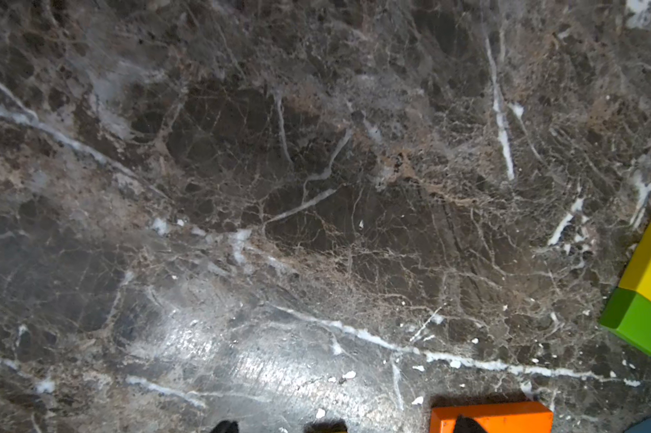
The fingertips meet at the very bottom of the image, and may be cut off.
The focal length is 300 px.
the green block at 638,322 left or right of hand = right
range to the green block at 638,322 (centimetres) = 22
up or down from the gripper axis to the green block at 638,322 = down
